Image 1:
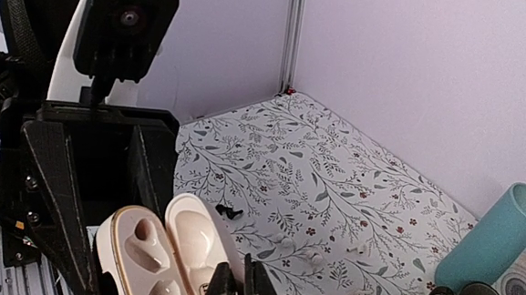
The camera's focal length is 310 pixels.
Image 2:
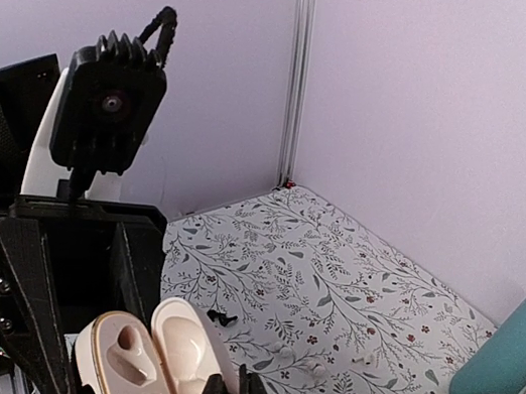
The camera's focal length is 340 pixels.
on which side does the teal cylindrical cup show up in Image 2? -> right
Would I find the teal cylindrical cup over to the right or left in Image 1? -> right
